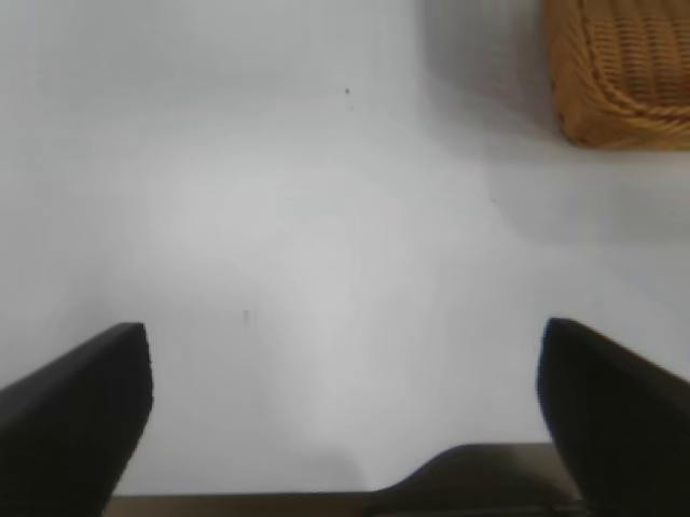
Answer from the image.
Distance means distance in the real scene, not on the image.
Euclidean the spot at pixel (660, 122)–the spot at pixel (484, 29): 16.8cm
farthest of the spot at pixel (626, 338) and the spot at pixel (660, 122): the spot at pixel (626, 338)
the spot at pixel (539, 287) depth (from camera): 35.9cm
